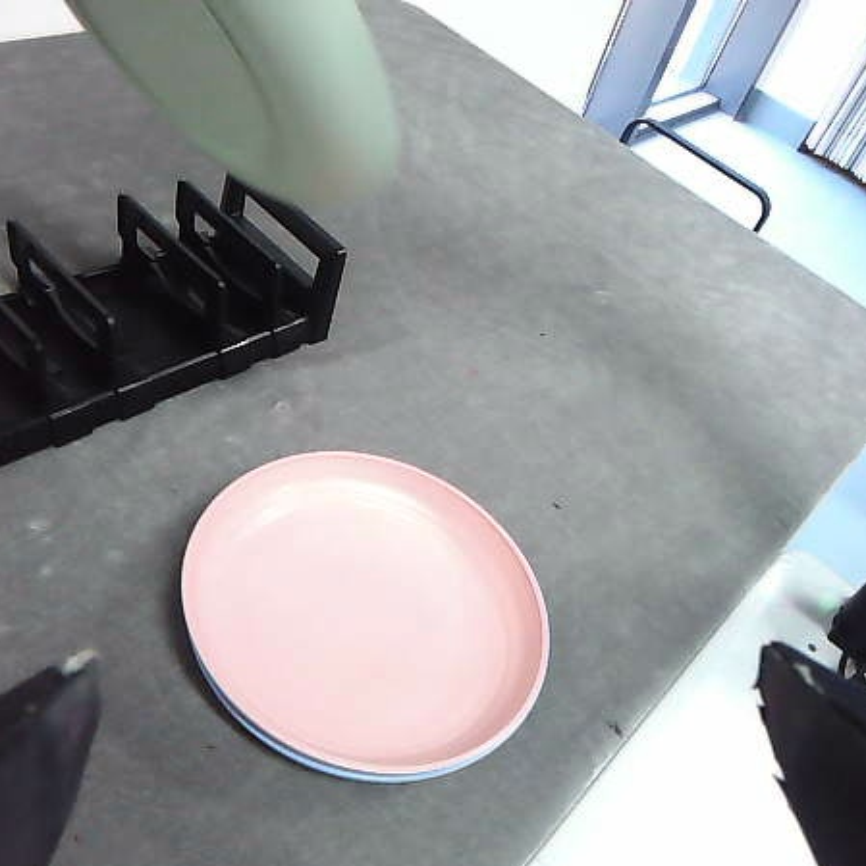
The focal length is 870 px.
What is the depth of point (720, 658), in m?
0.556
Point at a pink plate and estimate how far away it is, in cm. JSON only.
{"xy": [367, 622], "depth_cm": 48.9}
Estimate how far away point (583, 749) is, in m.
0.481
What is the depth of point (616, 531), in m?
0.600
